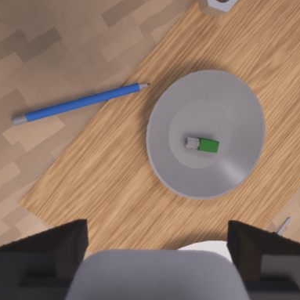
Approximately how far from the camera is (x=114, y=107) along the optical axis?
0.305 metres

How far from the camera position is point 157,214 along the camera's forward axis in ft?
1.123

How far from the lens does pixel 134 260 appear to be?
0.272 ft

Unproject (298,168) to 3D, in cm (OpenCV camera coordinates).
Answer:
(20.2, 2.5, 38.8)

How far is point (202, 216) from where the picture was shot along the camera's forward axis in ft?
1.182

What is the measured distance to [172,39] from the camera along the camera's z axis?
0.309 metres

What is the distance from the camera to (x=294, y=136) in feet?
1.235

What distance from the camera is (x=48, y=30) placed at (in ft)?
0.909

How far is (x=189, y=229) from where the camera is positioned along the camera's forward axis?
35.8 centimetres

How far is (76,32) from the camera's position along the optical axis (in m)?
0.284
